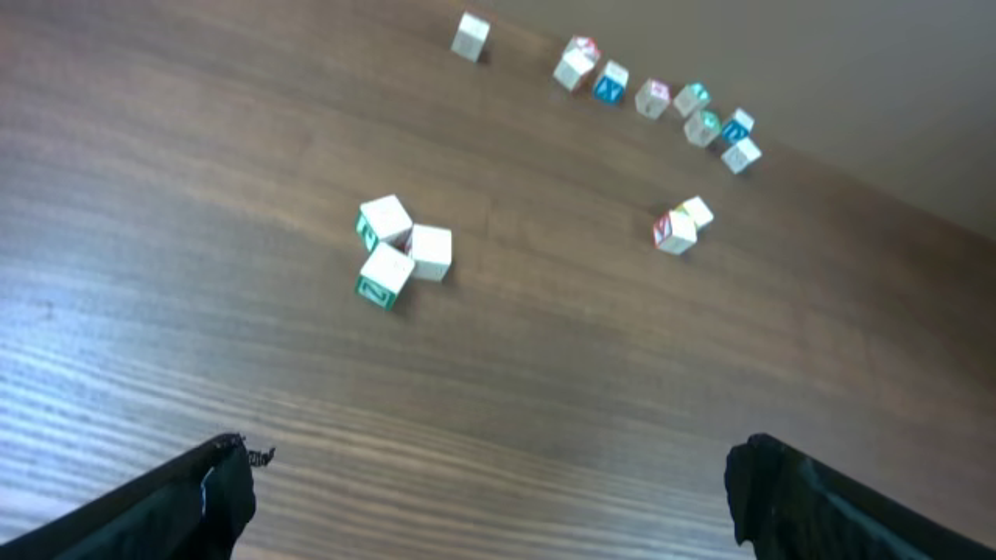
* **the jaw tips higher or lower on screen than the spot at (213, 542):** Higher.
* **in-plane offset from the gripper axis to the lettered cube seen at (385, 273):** 7.9 cm to the left, 7.8 cm down.
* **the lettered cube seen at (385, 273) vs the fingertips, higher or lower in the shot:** Higher.
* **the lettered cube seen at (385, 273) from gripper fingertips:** 27.2 cm.
